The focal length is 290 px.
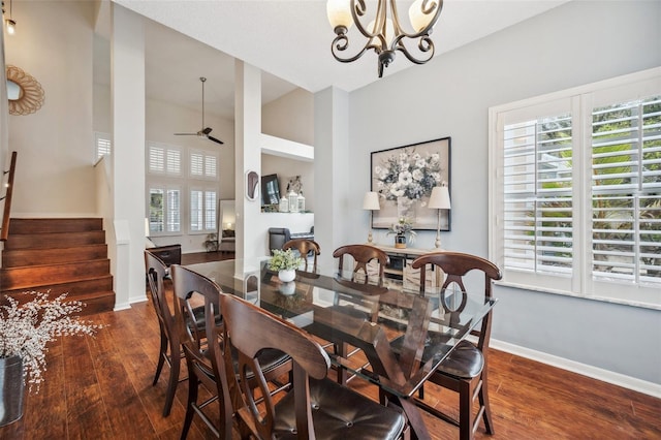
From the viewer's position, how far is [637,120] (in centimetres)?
203

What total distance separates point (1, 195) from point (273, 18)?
12.7ft

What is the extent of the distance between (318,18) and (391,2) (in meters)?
0.99

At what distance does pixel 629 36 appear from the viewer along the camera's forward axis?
208 centimetres

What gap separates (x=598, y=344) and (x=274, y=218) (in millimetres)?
5276

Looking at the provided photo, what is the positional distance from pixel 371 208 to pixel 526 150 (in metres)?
1.60

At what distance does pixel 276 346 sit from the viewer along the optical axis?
78 cm

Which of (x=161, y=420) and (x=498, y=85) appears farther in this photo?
(x=498, y=85)

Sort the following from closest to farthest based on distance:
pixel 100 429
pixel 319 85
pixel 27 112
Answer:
pixel 100 429, pixel 319 85, pixel 27 112

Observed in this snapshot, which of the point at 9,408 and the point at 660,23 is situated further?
the point at 660,23

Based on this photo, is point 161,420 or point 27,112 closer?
point 161,420

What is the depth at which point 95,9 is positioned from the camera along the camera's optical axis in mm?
4867

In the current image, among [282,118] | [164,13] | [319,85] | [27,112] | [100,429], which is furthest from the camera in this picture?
[282,118]

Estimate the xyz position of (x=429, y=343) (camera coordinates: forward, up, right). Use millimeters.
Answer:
(1354, -585, 467)

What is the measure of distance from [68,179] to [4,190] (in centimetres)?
166

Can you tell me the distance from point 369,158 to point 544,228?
6.75 feet

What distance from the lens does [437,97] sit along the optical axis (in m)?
3.10

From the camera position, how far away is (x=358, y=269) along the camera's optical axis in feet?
8.46

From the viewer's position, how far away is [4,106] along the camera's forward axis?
3.61m

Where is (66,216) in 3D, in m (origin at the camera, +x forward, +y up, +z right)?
(5.02, 0.06, -4.64)

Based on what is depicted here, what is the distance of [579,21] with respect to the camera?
227 cm

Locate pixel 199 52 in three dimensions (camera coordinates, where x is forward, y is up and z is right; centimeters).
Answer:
(558, 328, -255)

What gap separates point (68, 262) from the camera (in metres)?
3.86
